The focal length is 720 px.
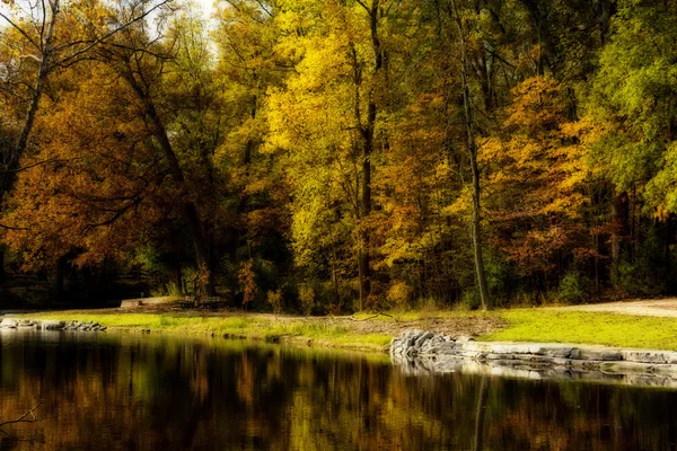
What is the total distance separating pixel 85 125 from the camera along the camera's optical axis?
102 ft

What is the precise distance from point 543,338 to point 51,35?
12900 millimetres

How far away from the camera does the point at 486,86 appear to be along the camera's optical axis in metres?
32.5

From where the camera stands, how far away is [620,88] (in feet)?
78.0

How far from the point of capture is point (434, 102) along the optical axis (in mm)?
27656

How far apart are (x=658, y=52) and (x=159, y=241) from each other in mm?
24153

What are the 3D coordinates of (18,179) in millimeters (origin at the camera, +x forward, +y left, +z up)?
(33781, 15072, 2153)

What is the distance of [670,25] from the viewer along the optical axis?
23.2 metres

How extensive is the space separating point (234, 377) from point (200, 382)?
0.87m

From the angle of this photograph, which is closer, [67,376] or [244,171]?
[67,376]

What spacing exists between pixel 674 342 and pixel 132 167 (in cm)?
2499

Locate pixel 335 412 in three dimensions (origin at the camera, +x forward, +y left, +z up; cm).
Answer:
(1094, 4, -285)

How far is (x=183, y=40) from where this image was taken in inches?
1457

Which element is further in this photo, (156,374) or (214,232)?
(214,232)

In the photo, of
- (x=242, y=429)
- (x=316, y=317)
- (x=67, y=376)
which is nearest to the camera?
(x=242, y=429)

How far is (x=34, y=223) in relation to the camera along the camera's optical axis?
1204 inches

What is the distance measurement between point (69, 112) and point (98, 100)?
55.4 inches

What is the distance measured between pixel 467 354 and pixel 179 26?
24169 millimetres

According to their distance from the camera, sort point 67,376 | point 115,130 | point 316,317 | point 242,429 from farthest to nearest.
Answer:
1. point 115,130
2. point 316,317
3. point 67,376
4. point 242,429

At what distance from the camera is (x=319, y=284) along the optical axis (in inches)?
1233

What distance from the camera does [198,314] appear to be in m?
28.5

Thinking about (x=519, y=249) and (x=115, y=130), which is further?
(x=115, y=130)

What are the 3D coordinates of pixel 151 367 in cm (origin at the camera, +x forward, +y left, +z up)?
(1570, 409, -310)
